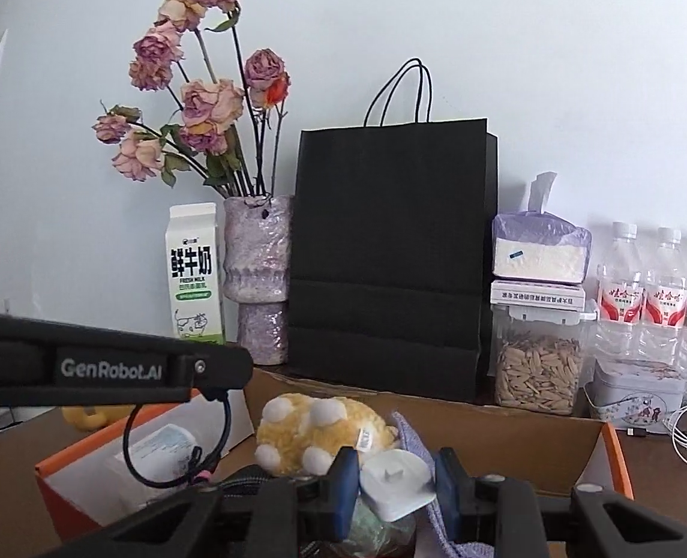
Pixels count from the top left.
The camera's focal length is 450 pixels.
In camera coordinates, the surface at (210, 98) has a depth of 0.503 metres.
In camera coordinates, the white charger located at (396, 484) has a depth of 0.126 metres.
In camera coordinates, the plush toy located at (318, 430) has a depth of 0.245 metres.
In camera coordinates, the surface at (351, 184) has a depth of 0.549 metres.
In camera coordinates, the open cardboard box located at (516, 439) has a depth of 0.300 metres.
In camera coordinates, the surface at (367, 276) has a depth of 0.543 metres.
